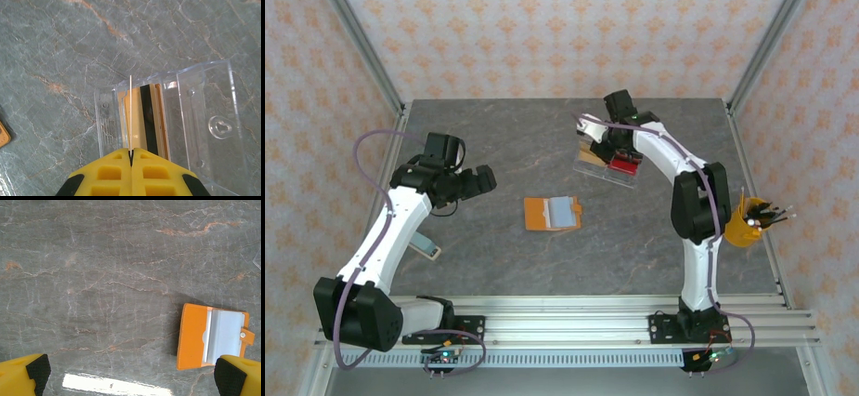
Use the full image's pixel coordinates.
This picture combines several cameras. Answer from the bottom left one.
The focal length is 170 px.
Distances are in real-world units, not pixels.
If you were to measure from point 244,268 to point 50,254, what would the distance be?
344 millimetres

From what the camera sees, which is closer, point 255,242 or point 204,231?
point 204,231

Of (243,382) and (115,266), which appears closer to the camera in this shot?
(243,382)

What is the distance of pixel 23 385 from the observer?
0.073 metres

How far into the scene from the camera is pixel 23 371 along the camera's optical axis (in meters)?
0.073

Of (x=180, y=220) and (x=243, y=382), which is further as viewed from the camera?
(x=180, y=220)

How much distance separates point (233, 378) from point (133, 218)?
0.254 m

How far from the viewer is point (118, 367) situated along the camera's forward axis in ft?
0.863

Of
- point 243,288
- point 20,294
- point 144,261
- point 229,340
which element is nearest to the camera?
point 20,294

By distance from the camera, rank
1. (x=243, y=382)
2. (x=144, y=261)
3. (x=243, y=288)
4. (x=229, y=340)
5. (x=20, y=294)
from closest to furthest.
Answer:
(x=243, y=382) → (x=20, y=294) → (x=144, y=261) → (x=229, y=340) → (x=243, y=288)

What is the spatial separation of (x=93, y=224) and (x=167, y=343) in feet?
0.727

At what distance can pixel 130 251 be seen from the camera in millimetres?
267

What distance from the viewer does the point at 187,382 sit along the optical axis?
294mm

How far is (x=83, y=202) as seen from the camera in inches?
9.84

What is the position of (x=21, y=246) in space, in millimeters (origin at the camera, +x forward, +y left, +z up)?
(229, 148, 70)

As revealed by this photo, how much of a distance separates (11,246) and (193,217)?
0.287 m

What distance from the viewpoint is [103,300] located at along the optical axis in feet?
0.844

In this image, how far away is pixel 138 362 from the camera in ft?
0.890

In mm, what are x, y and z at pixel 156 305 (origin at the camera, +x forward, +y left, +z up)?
(279, -42, -12)

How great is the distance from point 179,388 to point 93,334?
6.88 inches

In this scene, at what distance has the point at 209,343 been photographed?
29.2 centimetres

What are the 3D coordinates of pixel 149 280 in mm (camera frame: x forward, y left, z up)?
(276, -31, 29)

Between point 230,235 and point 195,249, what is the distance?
81 mm
